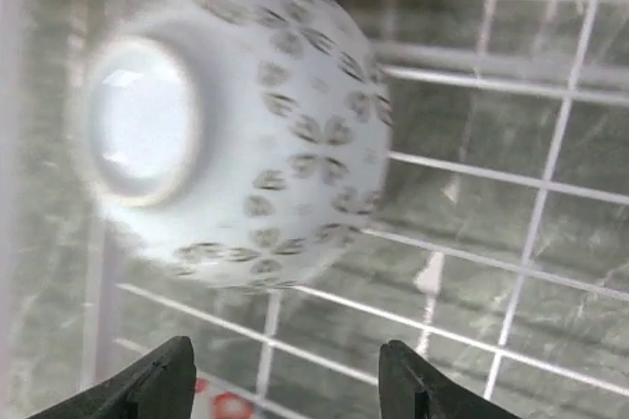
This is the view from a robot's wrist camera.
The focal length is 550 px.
The gripper's remaining advance to be level with the leaf-patterned bowl at (232,116) is 49 mm.
For the fingers to line up with the leaf-patterned bowl at (232,116), the hand should shift 17 mm to the left.
